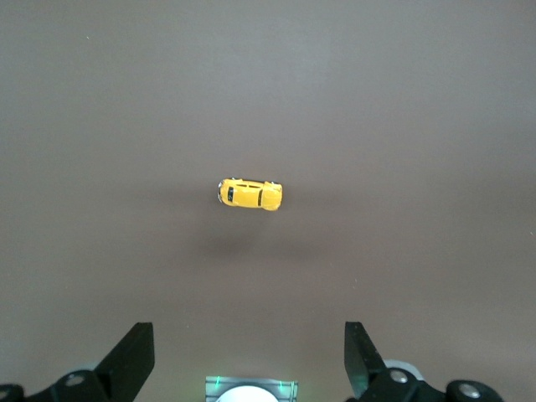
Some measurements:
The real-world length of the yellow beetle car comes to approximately 10.9cm.
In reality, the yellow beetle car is 4.6cm wide.
